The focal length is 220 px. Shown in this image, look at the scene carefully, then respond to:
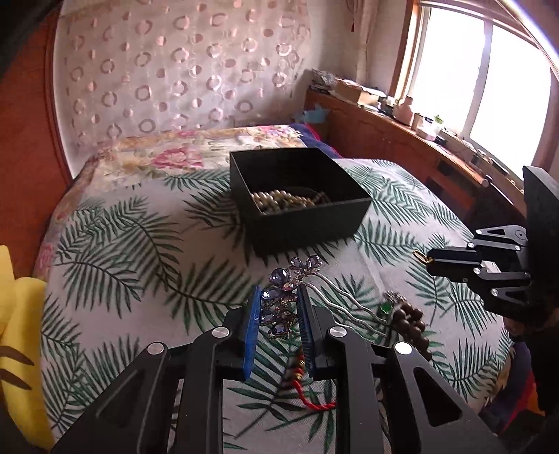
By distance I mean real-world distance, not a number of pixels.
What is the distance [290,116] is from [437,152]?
153.4 cm

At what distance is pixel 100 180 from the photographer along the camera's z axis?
67.8cm

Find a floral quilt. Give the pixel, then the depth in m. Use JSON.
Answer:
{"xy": [196, 154], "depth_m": 0.975}

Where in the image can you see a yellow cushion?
(21, 342)

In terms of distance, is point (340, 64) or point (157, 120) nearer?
point (157, 120)

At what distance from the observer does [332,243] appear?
241 mm

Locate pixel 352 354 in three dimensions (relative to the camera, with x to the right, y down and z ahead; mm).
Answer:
(26, 42, 66)

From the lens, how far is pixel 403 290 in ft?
0.67

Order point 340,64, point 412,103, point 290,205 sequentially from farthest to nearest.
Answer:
point 340,64
point 412,103
point 290,205

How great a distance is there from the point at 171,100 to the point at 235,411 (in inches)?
81.94

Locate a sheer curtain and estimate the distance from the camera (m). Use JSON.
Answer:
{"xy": [182, 66], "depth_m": 1.246}

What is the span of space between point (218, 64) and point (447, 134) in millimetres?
1965

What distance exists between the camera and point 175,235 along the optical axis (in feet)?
0.72

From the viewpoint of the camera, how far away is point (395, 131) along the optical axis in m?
1.20

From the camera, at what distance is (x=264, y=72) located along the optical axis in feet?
5.15

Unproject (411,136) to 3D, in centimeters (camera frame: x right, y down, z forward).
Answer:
(87.2, -67.3, 110.7)

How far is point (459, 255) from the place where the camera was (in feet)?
0.49

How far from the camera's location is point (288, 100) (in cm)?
186.2

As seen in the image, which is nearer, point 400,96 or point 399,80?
point 399,80

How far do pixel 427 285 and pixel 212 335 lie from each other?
251mm

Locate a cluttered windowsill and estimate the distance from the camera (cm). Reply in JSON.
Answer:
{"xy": [423, 122], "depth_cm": 116.3}

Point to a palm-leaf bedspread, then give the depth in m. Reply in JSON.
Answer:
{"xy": [147, 251], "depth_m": 0.199}

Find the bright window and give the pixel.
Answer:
(482, 77)
